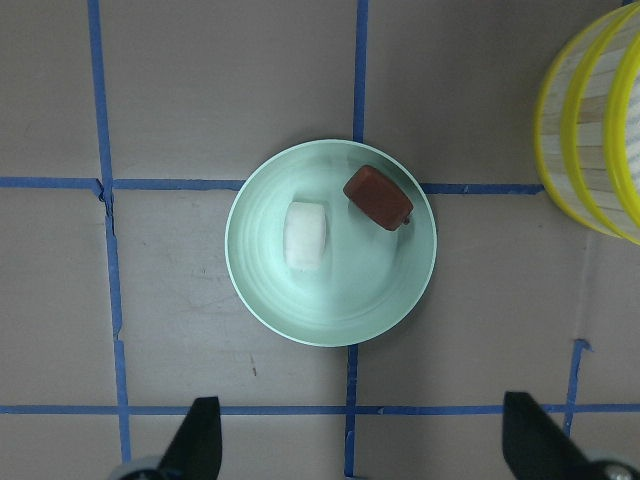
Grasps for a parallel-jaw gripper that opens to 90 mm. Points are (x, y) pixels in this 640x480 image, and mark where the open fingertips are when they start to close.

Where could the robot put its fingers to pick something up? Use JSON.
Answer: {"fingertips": [[273, 232], [336, 232]]}

